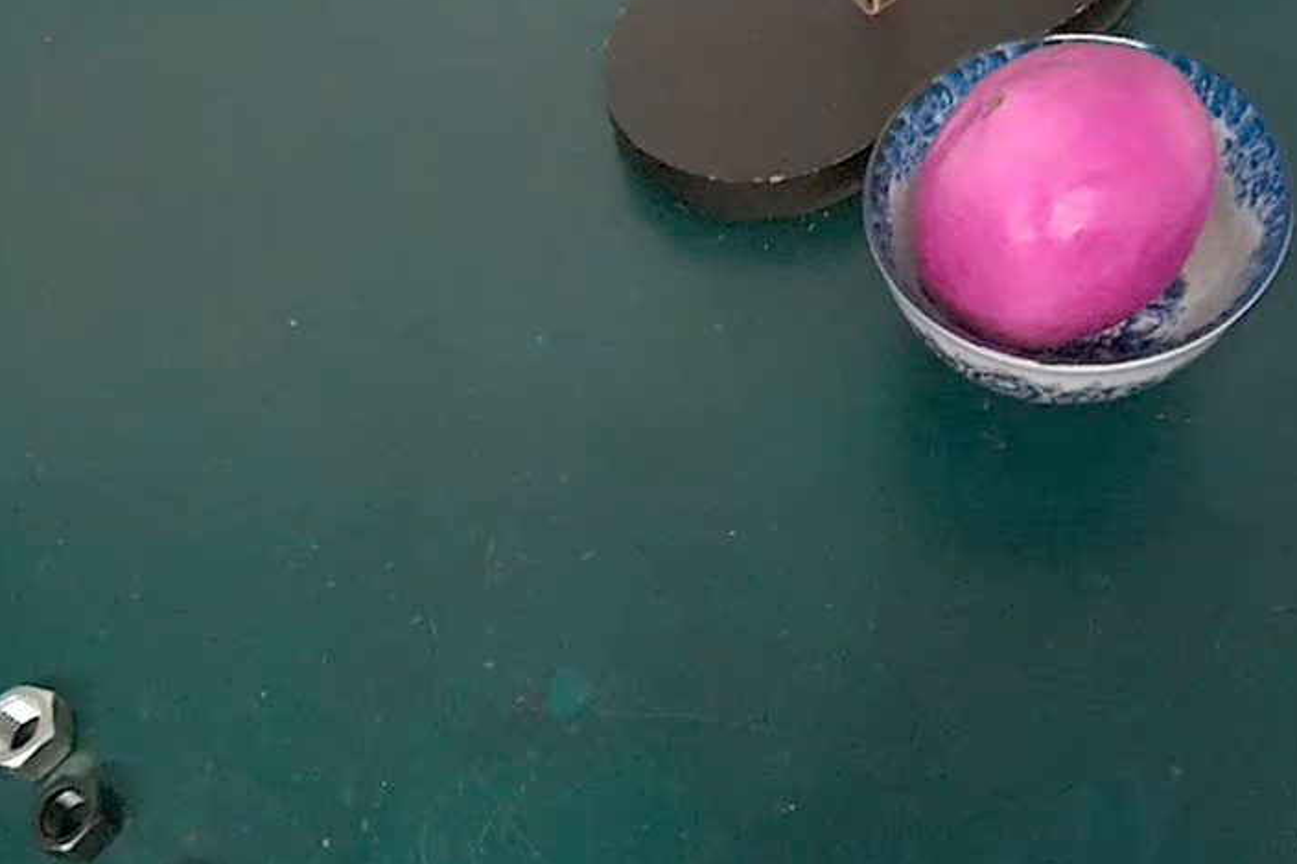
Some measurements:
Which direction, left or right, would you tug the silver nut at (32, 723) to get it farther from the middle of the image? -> left
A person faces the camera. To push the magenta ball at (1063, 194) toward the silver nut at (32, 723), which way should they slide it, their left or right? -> right
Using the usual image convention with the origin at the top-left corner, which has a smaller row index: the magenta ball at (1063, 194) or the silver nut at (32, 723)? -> the magenta ball
